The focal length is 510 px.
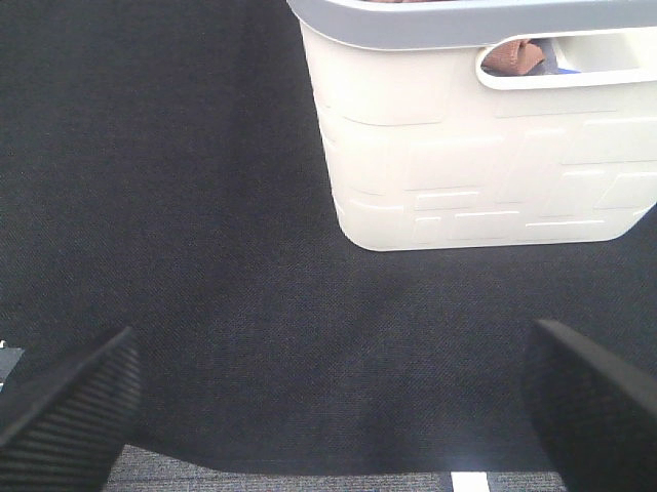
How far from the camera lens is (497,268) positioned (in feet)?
1.21

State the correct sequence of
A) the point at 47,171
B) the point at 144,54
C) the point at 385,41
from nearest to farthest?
1. the point at 385,41
2. the point at 47,171
3. the point at 144,54

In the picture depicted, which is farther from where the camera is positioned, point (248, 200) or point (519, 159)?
point (248, 200)

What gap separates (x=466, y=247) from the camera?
0.38m

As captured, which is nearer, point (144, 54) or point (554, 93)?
point (554, 93)

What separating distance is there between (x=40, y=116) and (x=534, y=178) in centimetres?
42.3

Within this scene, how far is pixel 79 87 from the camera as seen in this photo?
1.604 feet

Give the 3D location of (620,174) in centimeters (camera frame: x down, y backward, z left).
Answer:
(-3.0, -29.4, -16.5)

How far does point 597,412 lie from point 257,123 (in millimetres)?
407

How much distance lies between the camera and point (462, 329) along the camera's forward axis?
1.124 ft

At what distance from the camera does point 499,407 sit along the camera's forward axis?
0.32 metres

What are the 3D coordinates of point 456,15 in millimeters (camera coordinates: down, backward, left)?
(-80, -194, -48)

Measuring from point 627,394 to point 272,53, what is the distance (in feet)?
1.59

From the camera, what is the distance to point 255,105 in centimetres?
47.0

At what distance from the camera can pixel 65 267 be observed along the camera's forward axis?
0.38 meters

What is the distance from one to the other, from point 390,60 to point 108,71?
383mm

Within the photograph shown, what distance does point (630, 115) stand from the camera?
0.813 feet

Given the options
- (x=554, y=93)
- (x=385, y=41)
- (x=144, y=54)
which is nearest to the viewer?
(x=385, y=41)

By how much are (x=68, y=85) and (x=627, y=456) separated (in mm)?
534

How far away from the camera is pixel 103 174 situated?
0.43 meters

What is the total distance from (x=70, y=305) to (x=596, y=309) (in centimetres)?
36.1

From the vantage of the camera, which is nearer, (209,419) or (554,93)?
(554,93)

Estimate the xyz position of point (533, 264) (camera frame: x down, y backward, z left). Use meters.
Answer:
(0.026, -0.368, -0.146)
